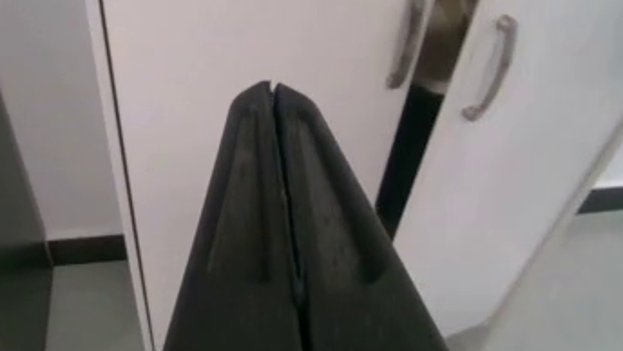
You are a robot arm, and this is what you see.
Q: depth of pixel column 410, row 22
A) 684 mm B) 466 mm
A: B) 466 mm
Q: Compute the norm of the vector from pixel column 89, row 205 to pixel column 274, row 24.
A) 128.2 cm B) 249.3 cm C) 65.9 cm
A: C) 65.9 cm
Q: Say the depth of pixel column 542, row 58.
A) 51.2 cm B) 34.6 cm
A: A) 51.2 cm
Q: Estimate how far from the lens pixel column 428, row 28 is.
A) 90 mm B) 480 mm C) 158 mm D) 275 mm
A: B) 480 mm
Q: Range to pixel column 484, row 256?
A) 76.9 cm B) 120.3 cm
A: A) 76.9 cm
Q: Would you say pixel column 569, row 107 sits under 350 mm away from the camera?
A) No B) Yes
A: A) No
